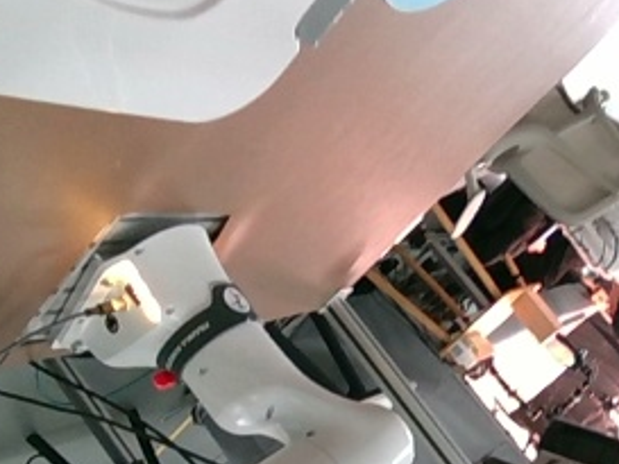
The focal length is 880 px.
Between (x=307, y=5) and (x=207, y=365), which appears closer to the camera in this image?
(x=307, y=5)

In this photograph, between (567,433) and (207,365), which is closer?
(567,433)

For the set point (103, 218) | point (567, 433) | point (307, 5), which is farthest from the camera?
point (103, 218)

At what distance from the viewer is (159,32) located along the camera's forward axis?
20.72 inches

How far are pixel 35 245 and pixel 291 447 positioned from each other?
0.34 m

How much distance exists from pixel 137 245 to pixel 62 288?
3.80 inches

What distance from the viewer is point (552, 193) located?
90.00 inches

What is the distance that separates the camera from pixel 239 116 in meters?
0.98

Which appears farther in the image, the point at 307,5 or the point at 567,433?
the point at 307,5

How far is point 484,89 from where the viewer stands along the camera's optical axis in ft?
4.44

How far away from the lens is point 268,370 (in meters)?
0.99

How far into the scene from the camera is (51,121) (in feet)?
2.63

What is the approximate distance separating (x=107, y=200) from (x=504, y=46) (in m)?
0.63

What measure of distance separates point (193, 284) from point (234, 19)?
20.44 inches

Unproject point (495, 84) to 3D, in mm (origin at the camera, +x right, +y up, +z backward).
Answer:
(288, 226, -1371)

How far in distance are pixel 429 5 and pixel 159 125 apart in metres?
0.33

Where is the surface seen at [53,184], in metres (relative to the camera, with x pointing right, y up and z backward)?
(-0.234, 0.041, -0.875)

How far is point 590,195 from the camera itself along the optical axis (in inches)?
90.99

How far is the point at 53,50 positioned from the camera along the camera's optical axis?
0.49 meters

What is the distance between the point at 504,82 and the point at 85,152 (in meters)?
0.75

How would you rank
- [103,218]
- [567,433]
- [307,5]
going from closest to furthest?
[567,433] < [307,5] < [103,218]

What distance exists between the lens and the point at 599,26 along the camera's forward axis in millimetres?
1451

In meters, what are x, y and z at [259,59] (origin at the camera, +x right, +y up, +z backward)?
(-0.030, 0.111, -0.607)
